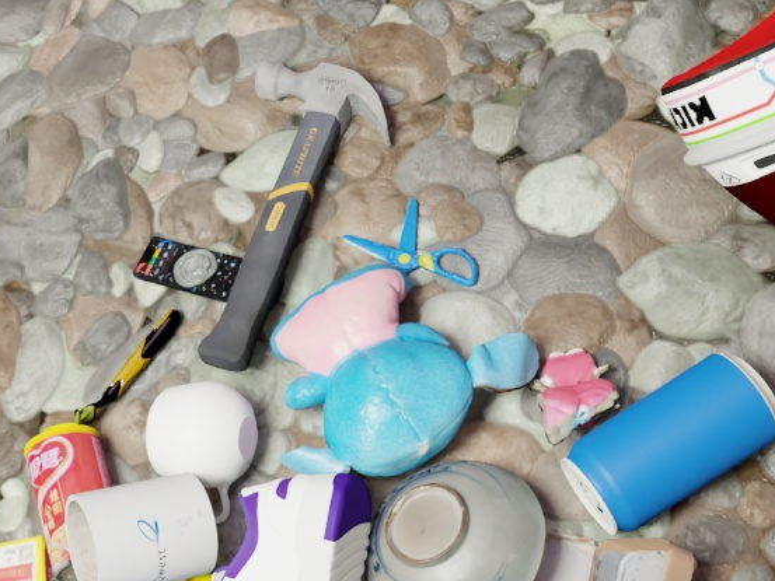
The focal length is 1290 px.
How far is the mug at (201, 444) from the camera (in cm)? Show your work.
Opposite edges: (217, 381), (218, 523)
Physical size across the view ≈ 11.8 cm
Size in the image = √((218 - 217)² + (523 - 381)²) = 142 px
Depth = focal length · physical size / size in the image = 1290 · 11.8 / 142 = 107.2 cm
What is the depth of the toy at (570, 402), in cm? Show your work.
Opposite edges: (543, 430), (614, 383)
Physical size across the view ≈ 6.7 cm
Size in the image = √((614 - 543)² + (430 - 383)²) = 85 px
Depth = focal length · physical size / size in the image = 1290 · 6.7 / 85 = 101.7 cm
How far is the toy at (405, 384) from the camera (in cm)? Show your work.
Opposite edges: (273, 349), (537, 349)
Physical size across the view ≈ 21.4 cm
Size in the image = 537 - 273 = 264 px
Depth = focal length · physical size / size in the image = 1290 · 21.4 / 264 = 104.6 cm
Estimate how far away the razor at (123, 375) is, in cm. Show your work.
Opposite edges: (181, 313), (80, 423)
Physical size across the view ≈ 13.3 cm
Size in the image = √((181 - 80)² + (423 - 313)²) = 149 px
Depth = focal length · physical size / size in the image = 1290 · 13.3 / 149 = 115.1 cm
